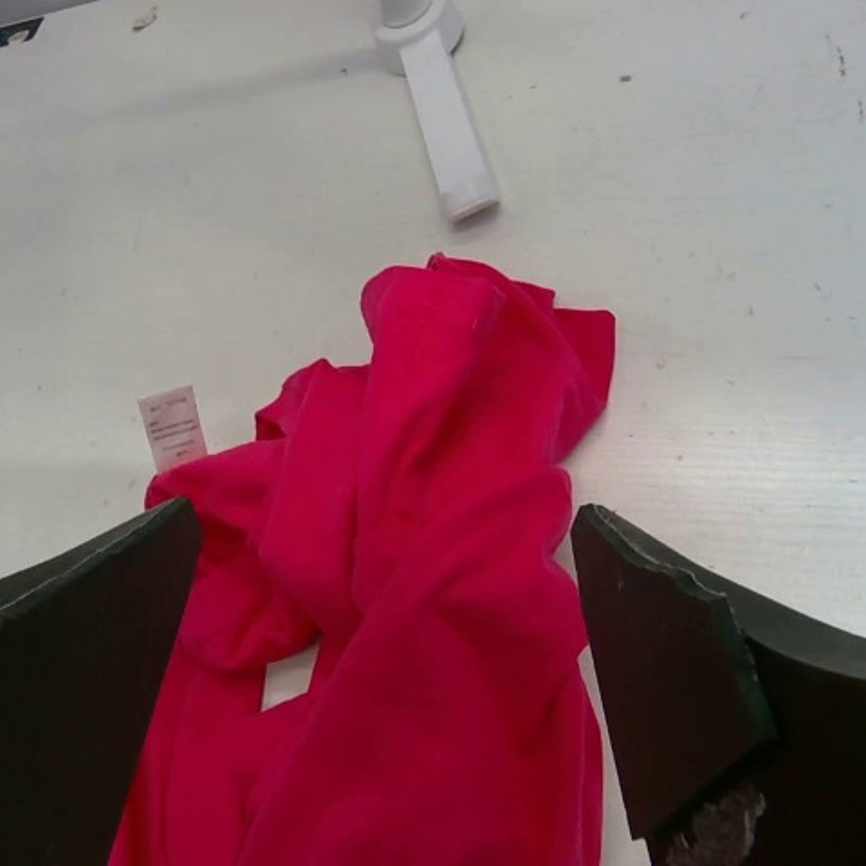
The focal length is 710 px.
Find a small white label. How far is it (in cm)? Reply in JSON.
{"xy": [170, 415], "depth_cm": 31.8}
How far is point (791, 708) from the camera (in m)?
0.07
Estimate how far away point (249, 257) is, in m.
0.46
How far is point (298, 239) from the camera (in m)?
0.45
